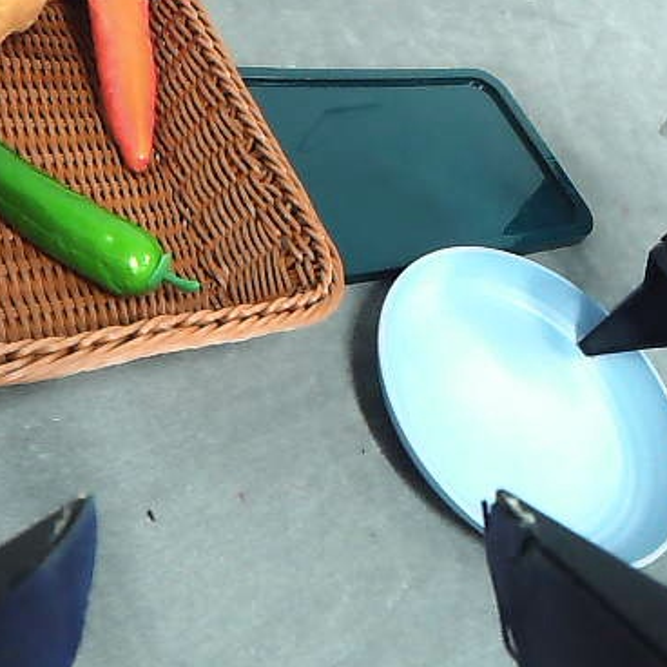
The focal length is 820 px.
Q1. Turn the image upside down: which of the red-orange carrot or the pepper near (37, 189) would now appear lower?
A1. the red-orange carrot

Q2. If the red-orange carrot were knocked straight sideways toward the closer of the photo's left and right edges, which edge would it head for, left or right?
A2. left

